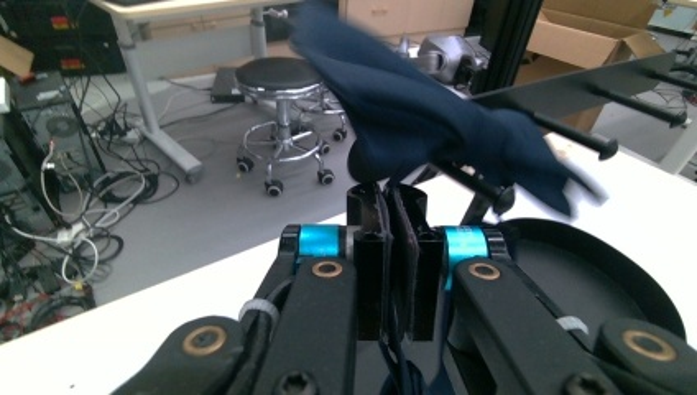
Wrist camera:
### Of the two, the dark blue cloth seen at (428, 124) and the point at (130, 203), which is closest to the camera?
the dark blue cloth seen at (428, 124)

### camera to the point at (339, 208) distance pls
A rough figure will do. Say it as you would aloud.
four feet

### In terms of depth, which comes first from the camera: the point at (492, 79) or the point at (184, 277)?
the point at (184, 277)

### What's the range from the camera to the point at (395, 18)? A rough figure will do. Say it as you would aloud.
nine feet

### Distance between the point at (130, 203) and the dark blue cloth seen at (428, 124) please
A rough figure will do. Say it as you would aloud.
five feet

### How far is the point at (184, 277) to the point at (183, 89)? A rough figure will do. Say it as you would aloud.
seven feet

